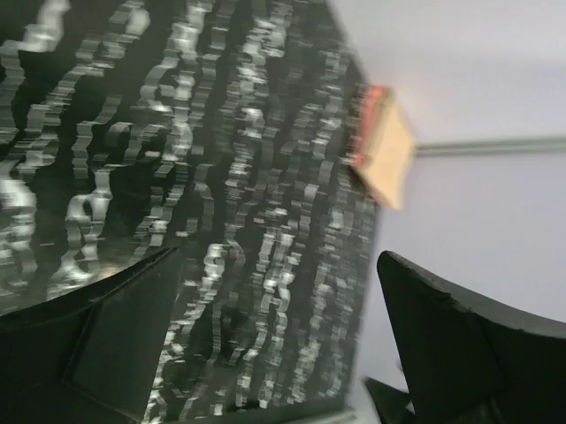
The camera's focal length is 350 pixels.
depth of pixel (539, 145)
Tell me briefly.
Somewhere near 0.853 meters.
depth of pixel (268, 22)
Tell me briefly.
Somewhere near 0.470 meters.
depth of pixel (15, 43)
Tell me briefly.
Somewhere near 0.237 meters.
depth of pixel (388, 227)
Tell me briefly.
Somewhere near 0.984 meters.
